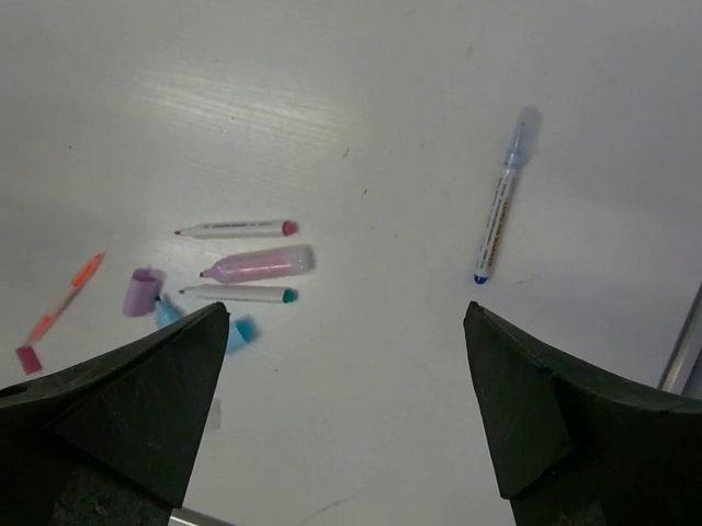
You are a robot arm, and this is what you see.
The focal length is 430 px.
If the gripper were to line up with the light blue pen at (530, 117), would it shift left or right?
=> Right
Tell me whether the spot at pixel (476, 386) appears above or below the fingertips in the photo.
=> Below
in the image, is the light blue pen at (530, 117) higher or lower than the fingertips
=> Higher
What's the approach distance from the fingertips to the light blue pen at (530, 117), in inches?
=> Approximately 8 in
